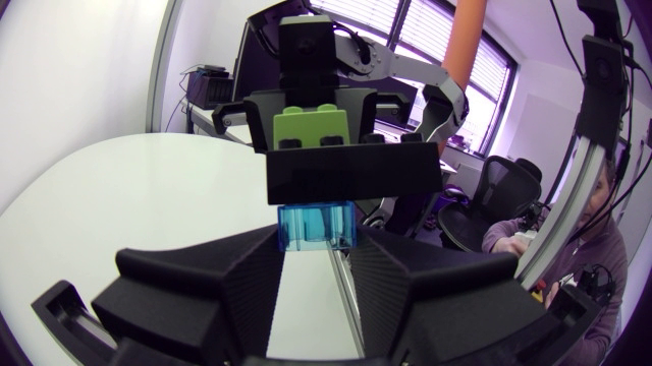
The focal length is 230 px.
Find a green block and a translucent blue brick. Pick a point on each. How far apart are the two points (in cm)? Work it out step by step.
Green block: pixel (307, 126), depth ≈ 9.4 cm
Translucent blue brick: pixel (316, 224), depth ≈ 9.3 cm
Gap in the image plane ≈ 4.0 cm
Depth gap = 9.4 - 9.3 = 0.1 cm
Straight-line distance = √(gap in the image plane² + depth gap²) = √(4.0² + 0.1²) = 4.0 cm
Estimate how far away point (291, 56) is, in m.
0.166
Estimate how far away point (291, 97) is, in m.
0.172
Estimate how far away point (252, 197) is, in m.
0.610
